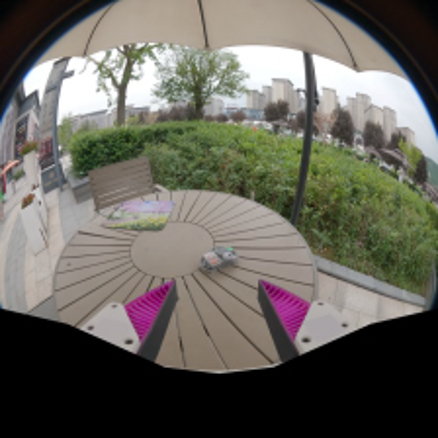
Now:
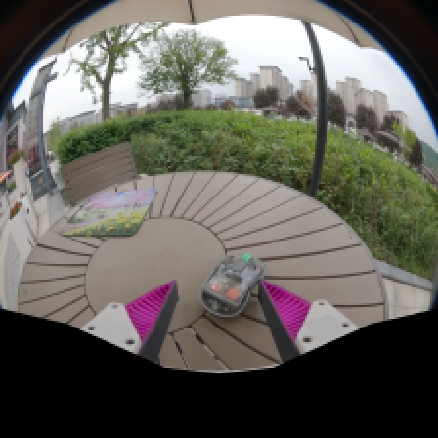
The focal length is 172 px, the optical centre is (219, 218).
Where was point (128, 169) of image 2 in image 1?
[146, 179]
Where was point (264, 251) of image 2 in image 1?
[237, 244]
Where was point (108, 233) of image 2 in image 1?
[143, 228]
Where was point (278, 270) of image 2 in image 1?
[242, 255]
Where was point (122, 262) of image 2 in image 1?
[155, 245]
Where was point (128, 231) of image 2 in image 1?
[157, 228]
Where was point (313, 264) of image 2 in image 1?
[265, 254]
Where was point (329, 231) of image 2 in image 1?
[284, 238]
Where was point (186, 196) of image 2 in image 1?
[195, 209]
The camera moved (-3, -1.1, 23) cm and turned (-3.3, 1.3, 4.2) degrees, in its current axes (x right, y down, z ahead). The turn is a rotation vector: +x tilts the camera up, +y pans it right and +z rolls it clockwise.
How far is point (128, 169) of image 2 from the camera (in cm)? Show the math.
Match in image 1: (146, 179)
Lens distortion: too large to triangulate
Estimated depth ≈ 94.8 cm
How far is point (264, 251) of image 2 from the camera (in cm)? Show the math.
Match in image 1: (237, 244)
Lens distortion: small
Without the rotation = (237, 244) rotated by (3.3, -1.3, -4.2) degrees = (234, 233)
Parallax in x = 234 - 264 = -30 px
Pixels from centre = 234 - 219 = 15 px
Depth = (focal length · move right - pixels from centre · move ahead) / parallax = (172 · (-3) - 15 · 23) / (-30) = (-516 - 345) / (-30) = -861 / (-30) = 28.7 cm
